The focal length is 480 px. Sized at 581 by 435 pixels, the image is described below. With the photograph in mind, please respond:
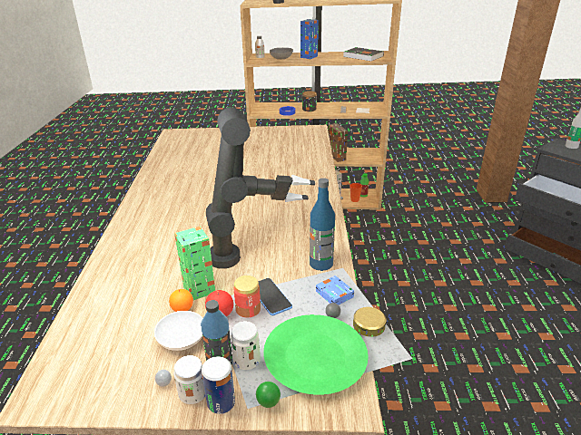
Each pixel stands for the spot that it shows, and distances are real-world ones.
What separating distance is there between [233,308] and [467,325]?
1378mm

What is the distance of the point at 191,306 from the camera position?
135.4 centimetres

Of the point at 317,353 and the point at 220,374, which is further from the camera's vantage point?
the point at 317,353

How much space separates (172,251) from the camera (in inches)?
63.56

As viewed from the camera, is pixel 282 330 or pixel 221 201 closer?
pixel 282 330

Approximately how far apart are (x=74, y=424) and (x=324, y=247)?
2.671ft

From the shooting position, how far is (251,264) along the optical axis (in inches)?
61.10

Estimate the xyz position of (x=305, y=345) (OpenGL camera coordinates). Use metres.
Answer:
(0.038, -0.333, -1.253)

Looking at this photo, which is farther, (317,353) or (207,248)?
(207,248)

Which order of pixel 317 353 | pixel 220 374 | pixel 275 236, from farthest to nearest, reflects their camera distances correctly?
pixel 275 236 → pixel 317 353 → pixel 220 374

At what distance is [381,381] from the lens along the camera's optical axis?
6.685ft

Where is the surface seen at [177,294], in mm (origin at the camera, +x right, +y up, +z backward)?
(-318, -216, -1337)

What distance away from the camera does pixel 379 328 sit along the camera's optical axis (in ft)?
4.17

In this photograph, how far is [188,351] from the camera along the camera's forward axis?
124.1 centimetres

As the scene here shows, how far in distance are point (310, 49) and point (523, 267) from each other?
1.68 meters

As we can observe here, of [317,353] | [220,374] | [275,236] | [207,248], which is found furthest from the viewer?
[275,236]

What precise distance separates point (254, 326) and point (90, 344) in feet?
1.53

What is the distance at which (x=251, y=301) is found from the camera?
130.8 cm

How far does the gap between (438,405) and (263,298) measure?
3.251 feet

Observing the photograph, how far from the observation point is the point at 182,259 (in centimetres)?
133.9

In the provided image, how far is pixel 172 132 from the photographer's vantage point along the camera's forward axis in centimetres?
251.5

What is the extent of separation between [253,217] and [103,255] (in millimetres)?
549

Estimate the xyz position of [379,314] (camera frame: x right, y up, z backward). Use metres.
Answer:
(0.236, -0.261, -1.304)
